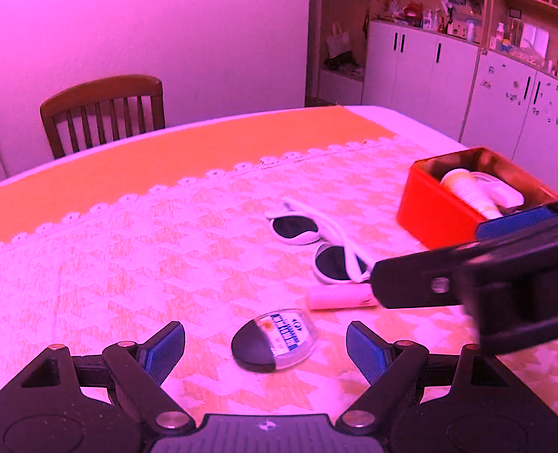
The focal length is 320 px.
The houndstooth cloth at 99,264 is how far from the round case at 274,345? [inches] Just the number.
6.7
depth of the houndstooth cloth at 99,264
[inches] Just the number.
9.5
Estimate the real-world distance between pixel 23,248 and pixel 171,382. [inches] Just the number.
9.0
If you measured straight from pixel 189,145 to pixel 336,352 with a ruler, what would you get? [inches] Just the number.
13.7
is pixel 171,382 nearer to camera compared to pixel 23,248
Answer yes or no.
Yes.
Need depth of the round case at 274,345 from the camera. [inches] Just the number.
6.9
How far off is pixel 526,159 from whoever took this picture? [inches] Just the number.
57.5
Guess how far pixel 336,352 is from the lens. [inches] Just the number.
7.5
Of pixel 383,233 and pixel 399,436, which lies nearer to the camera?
pixel 399,436
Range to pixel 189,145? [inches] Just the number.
16.8
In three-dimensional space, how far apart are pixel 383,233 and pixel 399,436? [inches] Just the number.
10.1
